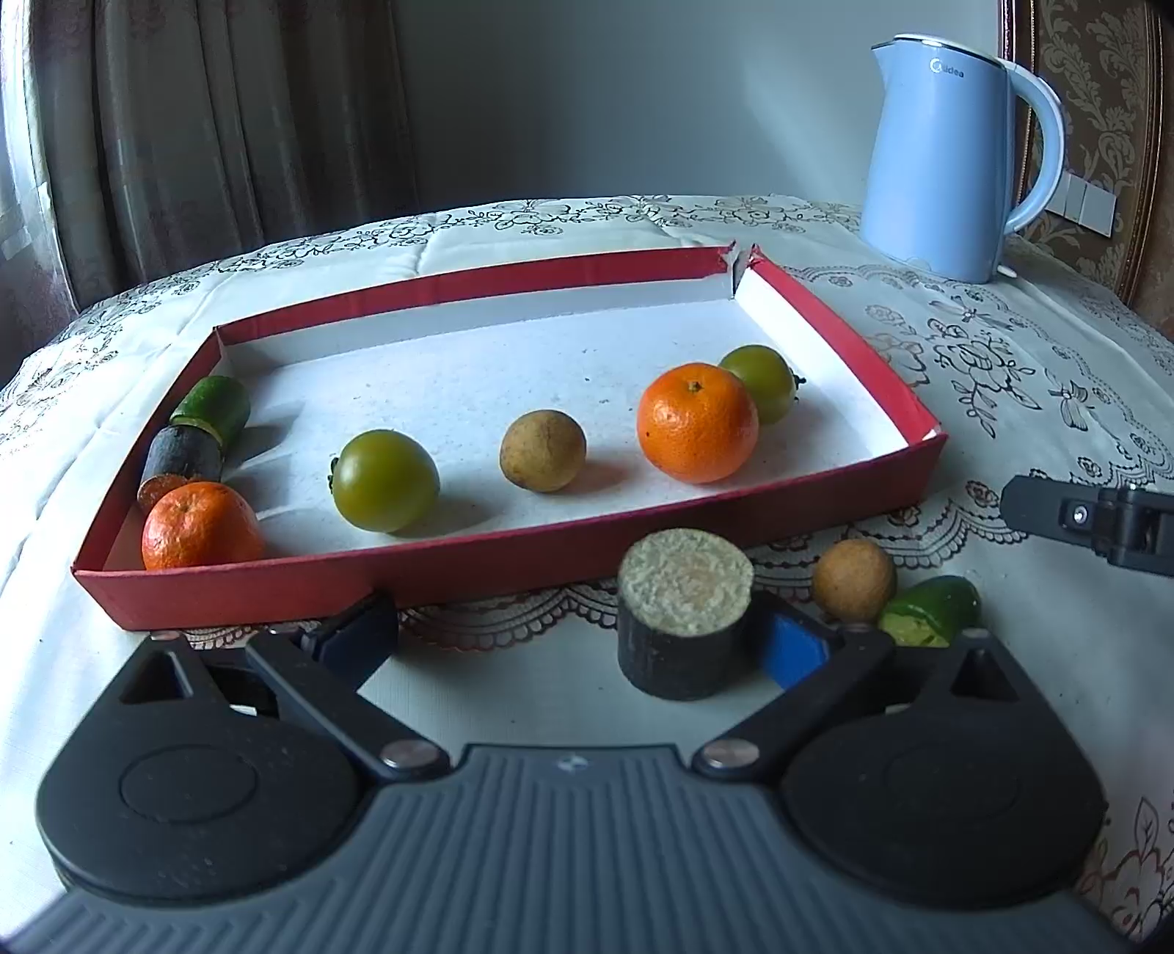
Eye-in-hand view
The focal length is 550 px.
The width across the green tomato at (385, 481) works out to 3.5 centimetres.
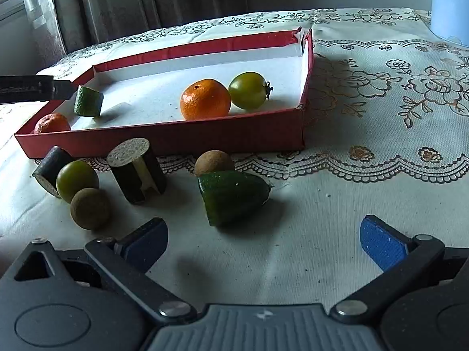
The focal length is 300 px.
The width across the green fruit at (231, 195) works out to 2.7 centimetres.
